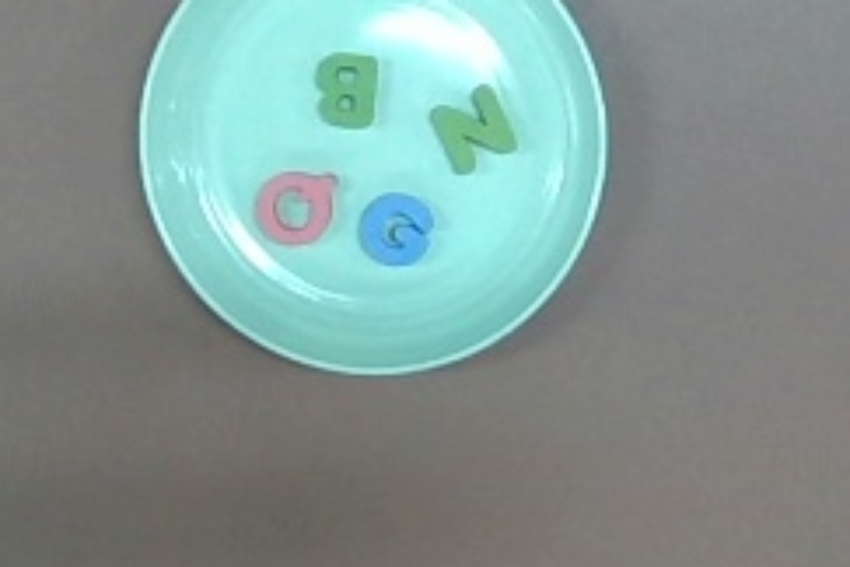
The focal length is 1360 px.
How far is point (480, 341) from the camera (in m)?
0.589
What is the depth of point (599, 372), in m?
0.617
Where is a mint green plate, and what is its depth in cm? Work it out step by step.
Location: (372, 96)
Endpoints: (141, 140), (603, 140)
Apparent span = 603 − 141 = 462 px
Real span ≈ 19.6 cm
Distance = focal length × real span ÷ apparent span = 1360 × 19.6 ÷ 462 = 57.7 cm
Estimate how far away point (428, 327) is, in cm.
59.9
